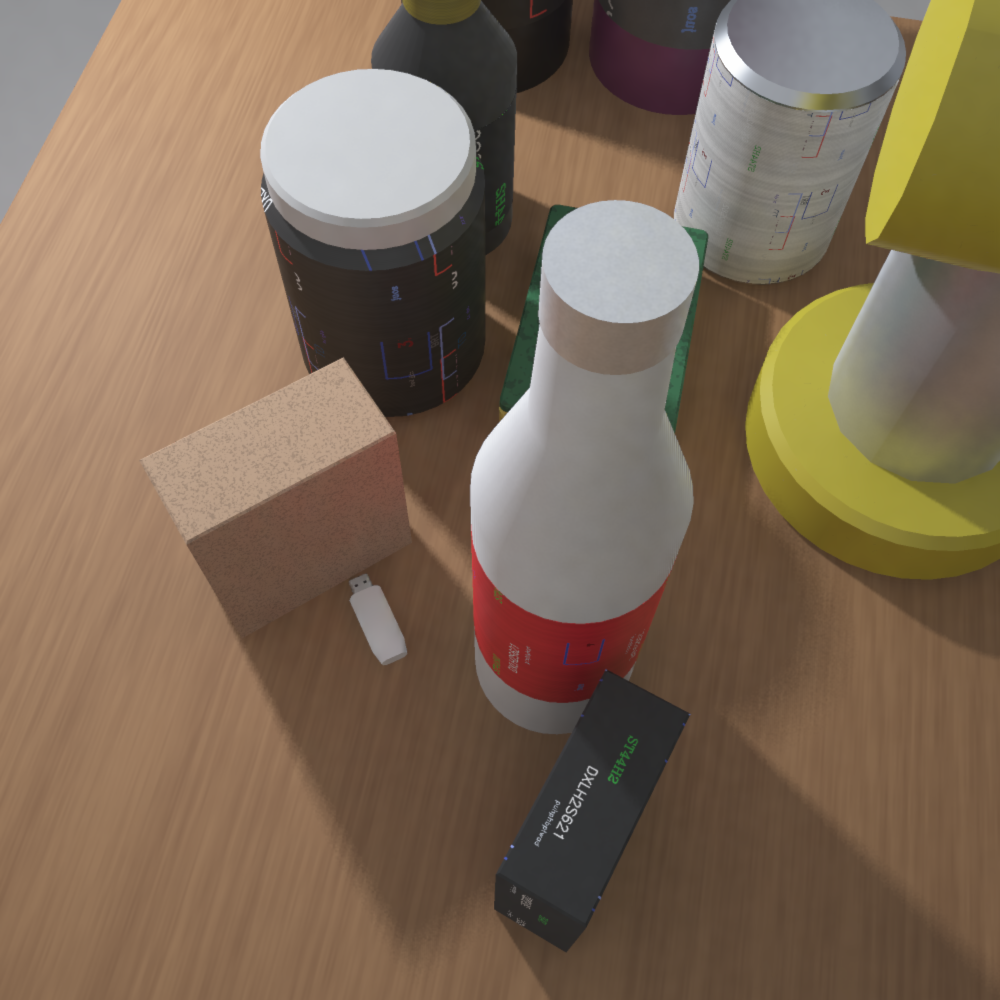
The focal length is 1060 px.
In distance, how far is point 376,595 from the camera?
41.2cm

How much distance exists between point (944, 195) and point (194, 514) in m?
0.24

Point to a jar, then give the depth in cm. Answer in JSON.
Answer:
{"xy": [380, 233], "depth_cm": 35.5}

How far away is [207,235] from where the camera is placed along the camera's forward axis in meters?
0.50

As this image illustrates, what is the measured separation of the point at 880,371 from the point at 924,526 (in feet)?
0.21

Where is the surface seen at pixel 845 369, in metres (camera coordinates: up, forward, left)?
(0.049, 0.404, -0.131)

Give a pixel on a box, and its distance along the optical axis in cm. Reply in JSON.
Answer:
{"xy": [287, 495], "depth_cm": 34.5}

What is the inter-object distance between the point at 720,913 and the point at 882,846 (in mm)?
64

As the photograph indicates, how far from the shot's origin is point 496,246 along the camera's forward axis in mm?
500

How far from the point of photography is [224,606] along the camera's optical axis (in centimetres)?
38.1

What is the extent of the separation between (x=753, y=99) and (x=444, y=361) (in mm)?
155

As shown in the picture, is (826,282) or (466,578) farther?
(826,282)

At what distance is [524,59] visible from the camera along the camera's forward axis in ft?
1.74

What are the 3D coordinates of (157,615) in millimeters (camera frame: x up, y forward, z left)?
(-45, 415, 133)

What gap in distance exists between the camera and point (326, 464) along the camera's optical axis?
0.35 meters

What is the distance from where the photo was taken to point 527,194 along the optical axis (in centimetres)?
51.7

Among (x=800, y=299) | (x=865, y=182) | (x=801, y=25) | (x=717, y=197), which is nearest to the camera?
(x=801, y=25)

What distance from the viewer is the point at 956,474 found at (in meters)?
0.40

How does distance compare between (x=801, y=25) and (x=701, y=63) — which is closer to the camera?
(x=801, y=25)
